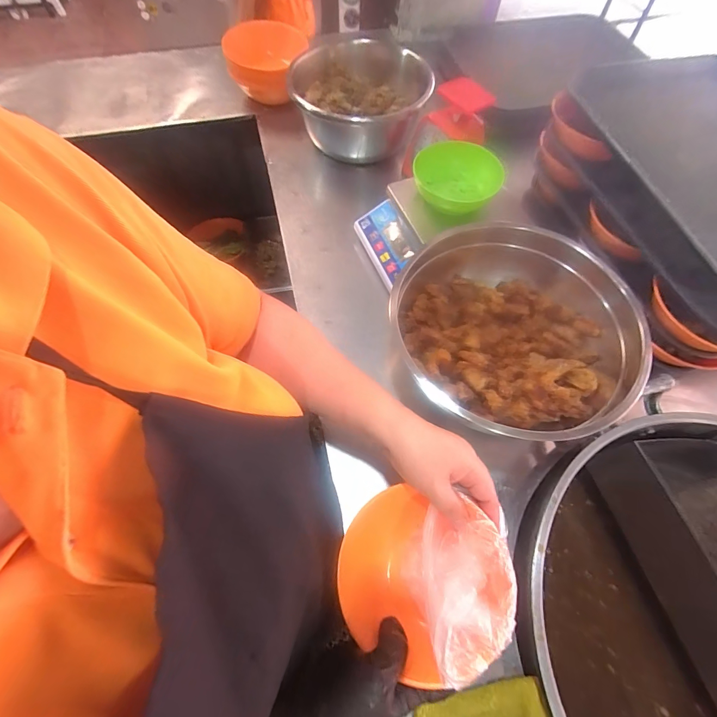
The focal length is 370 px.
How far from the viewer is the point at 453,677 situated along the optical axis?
27.4 cm

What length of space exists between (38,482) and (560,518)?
26.27 inches

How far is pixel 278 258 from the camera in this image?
1421 millimetres

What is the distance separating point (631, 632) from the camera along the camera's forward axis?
516 millimetres

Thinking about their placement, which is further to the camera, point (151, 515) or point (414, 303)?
point (414, 303)

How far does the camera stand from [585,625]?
51.6cm

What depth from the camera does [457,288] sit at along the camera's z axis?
55.5cm

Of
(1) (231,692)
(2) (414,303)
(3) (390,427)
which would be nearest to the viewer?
(1) (231,692)

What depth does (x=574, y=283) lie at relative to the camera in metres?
0.518

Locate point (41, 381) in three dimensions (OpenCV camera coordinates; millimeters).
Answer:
(-130, 9, 150)

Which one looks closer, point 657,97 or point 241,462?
point 241,462

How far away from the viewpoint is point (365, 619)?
13.44 inches

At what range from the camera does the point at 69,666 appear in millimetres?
159

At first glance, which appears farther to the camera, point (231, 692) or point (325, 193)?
point (325, 193)

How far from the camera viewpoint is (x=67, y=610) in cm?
16.0

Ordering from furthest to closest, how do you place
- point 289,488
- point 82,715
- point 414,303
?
1. point 414,303
2. point 289,488
3. point 82,715

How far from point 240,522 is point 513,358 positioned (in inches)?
16.61

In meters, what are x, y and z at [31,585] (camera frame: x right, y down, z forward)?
(-0.132, 0.091, 0.147)

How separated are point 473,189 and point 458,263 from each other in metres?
0.130

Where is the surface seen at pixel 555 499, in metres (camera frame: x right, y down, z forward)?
(0.227, 0.162, 0.421)

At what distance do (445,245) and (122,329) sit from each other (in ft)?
1.504

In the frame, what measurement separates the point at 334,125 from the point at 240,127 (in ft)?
1.881

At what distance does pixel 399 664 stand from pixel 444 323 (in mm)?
376
